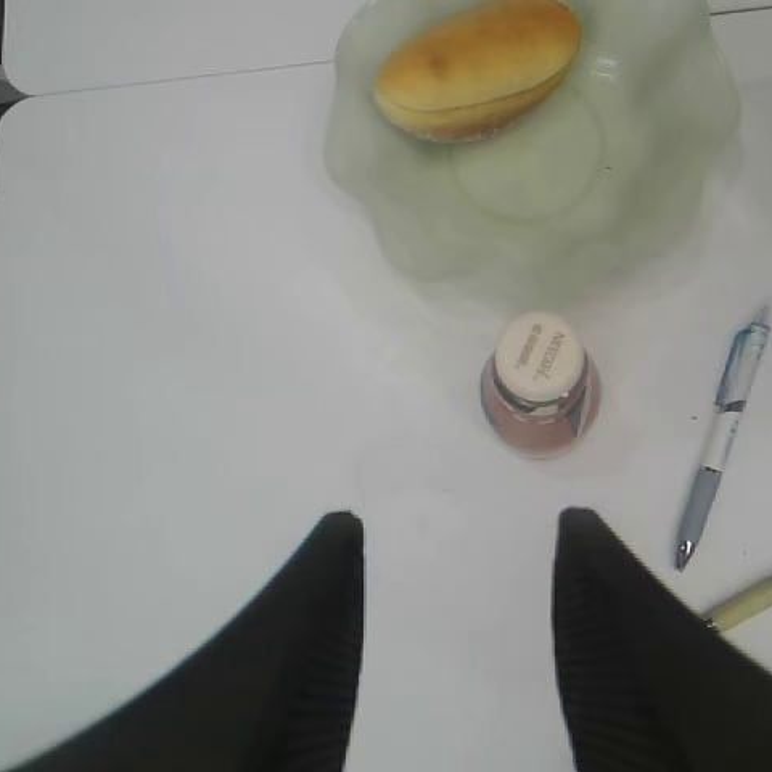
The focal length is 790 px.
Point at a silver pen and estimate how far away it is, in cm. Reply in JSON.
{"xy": [748, 346], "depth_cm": 42.5}
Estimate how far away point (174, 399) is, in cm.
47.3
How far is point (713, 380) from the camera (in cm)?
43.2
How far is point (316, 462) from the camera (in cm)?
45.4
